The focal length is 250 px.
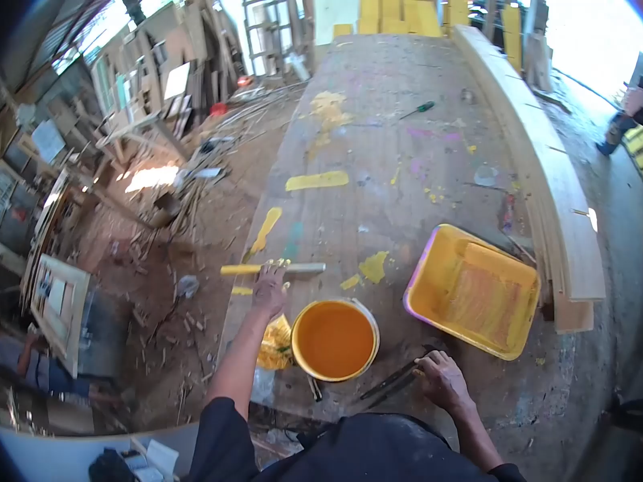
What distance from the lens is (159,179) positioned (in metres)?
2.421

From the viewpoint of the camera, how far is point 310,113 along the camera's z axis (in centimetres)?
107.2

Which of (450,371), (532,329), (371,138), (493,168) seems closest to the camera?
(450,371)

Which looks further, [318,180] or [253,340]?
[318,180]

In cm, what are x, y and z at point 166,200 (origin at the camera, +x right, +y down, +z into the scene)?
(-159.9, -43.2, 216.3)

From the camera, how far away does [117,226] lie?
233.1cm

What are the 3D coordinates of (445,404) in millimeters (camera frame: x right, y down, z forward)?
(239, 316, 355)

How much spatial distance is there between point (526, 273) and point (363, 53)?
1.556 m

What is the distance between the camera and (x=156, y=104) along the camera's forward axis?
2708 mm

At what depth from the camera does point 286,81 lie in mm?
2632

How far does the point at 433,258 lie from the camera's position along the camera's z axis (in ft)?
2.195

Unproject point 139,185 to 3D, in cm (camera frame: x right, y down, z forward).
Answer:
(-241.7, -76.2, 256.2)

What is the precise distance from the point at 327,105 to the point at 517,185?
0.920 meters

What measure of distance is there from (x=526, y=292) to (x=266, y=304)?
722 mm

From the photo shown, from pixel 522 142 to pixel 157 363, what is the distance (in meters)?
2.680

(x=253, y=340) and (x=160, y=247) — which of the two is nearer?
(x=253, y=340)

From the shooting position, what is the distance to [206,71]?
8.154 feet

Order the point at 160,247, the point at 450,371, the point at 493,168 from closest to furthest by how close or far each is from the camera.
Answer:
the point at 450,371 → the point at 493,168 → the point at 160,247

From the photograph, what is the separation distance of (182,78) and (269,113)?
5.172 ft

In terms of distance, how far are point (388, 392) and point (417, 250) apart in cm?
42.2

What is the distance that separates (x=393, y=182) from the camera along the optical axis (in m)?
0.817

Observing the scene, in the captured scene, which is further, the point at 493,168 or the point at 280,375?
the point at 493,168

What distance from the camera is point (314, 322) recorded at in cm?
59.9
